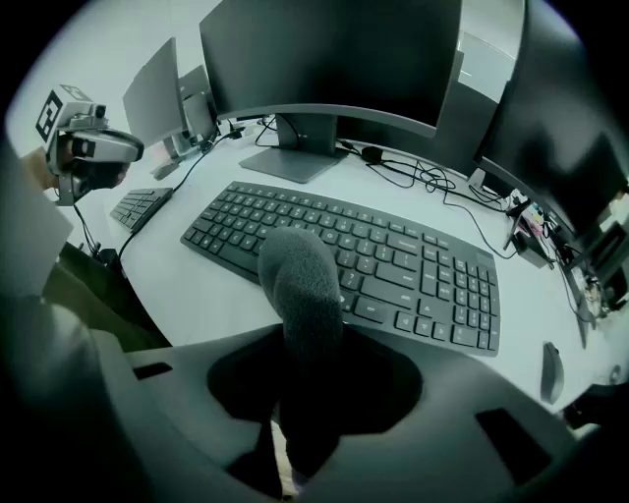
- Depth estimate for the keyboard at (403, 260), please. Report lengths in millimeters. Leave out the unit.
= 135
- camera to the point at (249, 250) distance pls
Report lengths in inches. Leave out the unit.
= 5.9
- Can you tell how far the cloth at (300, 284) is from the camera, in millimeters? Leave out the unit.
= 92
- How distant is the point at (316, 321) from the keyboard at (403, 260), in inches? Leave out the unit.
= 4.2
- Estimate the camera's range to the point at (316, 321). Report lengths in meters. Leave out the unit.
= 0.079
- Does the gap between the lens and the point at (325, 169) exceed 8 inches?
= yes
